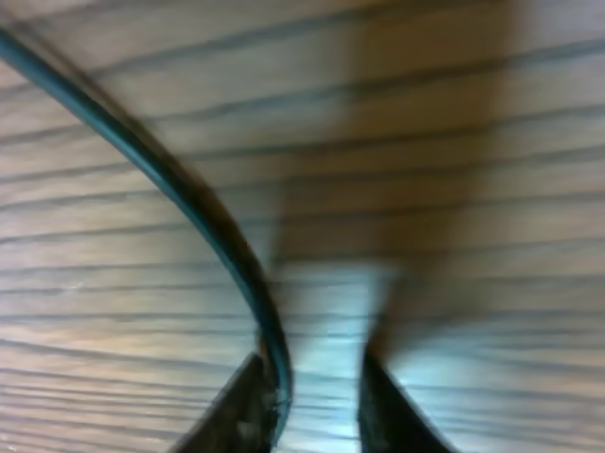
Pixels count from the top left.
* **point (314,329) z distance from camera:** 9 centimeters.
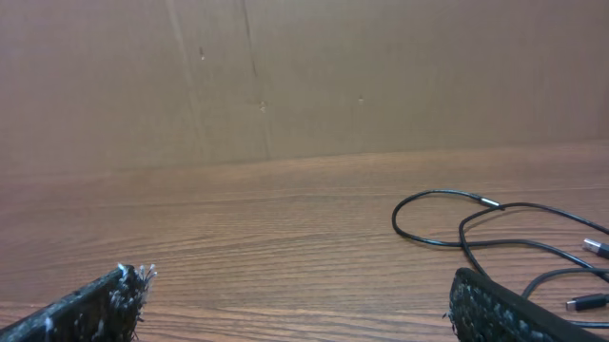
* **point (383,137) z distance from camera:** 61 centimeters.
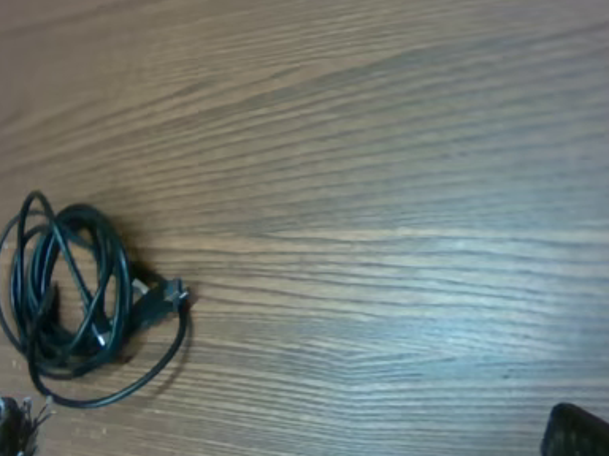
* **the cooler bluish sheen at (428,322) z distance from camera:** 29 centimeters.
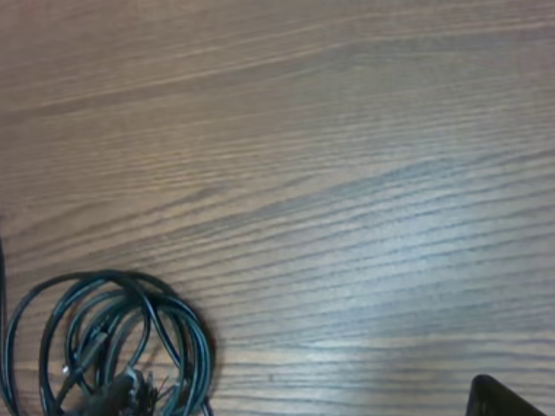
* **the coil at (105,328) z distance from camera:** 35 centimeters.
